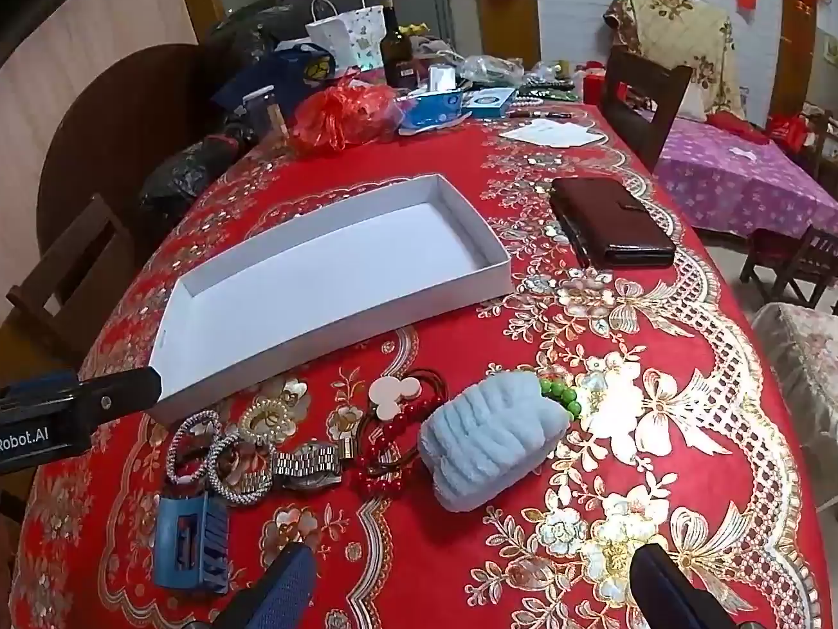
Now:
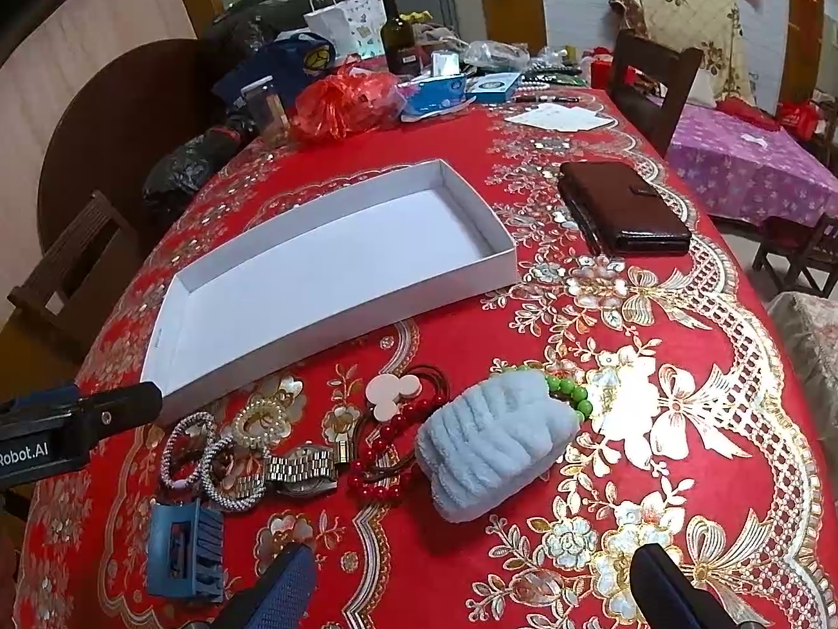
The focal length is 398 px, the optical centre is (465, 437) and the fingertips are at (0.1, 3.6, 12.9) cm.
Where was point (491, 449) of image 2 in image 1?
[489, 441]
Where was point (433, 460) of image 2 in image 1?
[436, 452]
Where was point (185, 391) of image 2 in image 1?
[190, 391]
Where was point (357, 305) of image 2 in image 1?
[360, 311]
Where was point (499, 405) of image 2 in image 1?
[496, 402]
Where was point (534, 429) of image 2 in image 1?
[528, 424]
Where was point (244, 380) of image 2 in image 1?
[248, 381]
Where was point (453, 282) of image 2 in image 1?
[449, 292]
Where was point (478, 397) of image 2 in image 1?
[477, 395]
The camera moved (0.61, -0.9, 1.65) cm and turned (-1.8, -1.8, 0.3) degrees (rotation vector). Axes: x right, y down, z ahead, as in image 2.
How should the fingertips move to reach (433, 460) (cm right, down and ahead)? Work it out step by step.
In image 1: (436, 452)
Lens distortion: small
With the camera's turn undone = (436, 452) rotated by (1.8, 1.8, -0.3) degrees = (449, 440)
Parallax in y = 440 - 460 = -20 px
Pixels from centre = 440 - 437 = 3 px
Depth = (focal length * move down - pixels from centre * move ahead) / parallax = (398 * (-0.9) - 3 * 1.65) / (-20) = (-358.2 - 4.95) / (-20) = -363.15 / (-20) = 18.2 cm
Right of the camera = (x - centre x) * depth / focal length = (433 - 465) * 18.2 / 398 = -1.5 cm
Down from the camera = (y - centre y) * depth / focal length = (460 - 437) * 18.2 / 398 = 1.1 cm
From the fingertips = (right, down, depth) - fingertips = (-1.5, 1.1, 18.2) - (0.1, 3.6, 12.9) = (-1.6, -2.5, 5.3) cm
Between the fingers? no
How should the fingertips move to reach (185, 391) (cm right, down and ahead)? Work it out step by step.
In image 1: (190, 391)
Lens distortion: too large to triangulate
Depth by eye ≈ 25.4 cm
Right of the camera ≈ -22.0 cm
Down from the camera ≈ -3.6 cm
From the fingertips = (right, down, depth) - fingertips = (-22.0, -3.6, 25.4) - (0.1, 3.6, 12.9) = (-22.1, -7.2, 12.5) cm
Between the fingers? no
